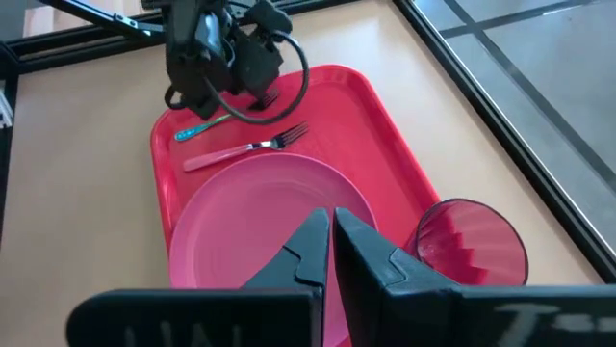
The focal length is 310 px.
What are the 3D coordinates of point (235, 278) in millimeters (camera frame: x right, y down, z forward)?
(-85, 128, 383)

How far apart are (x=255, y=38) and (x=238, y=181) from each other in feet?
0.603

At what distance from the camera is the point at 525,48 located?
1.866m

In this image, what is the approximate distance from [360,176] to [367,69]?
21.8 centimetres

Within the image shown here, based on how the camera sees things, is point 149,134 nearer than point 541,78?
Yes

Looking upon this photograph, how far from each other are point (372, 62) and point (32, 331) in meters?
0.625

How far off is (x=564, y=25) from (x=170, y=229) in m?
2.600

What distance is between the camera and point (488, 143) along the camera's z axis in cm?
48.6

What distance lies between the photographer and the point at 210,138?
489mm

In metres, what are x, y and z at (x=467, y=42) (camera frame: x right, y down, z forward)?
(0.986, -0.792, 1.884)

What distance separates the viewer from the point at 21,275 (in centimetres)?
39.7

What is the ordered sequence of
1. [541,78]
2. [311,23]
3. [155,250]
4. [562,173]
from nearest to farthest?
[155,250], [311,23], [562,173], [541,78]

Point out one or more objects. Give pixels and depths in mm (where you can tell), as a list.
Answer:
- pink-handled fork (236, 149): 470 mm
- teal-handled spoon (197, 127)

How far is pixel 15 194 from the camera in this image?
0.450 meters

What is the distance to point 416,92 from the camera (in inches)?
21.06

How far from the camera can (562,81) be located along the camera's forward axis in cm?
174.6

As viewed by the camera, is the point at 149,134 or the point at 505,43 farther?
the point at 505,43

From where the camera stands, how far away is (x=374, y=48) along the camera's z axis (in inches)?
23.04
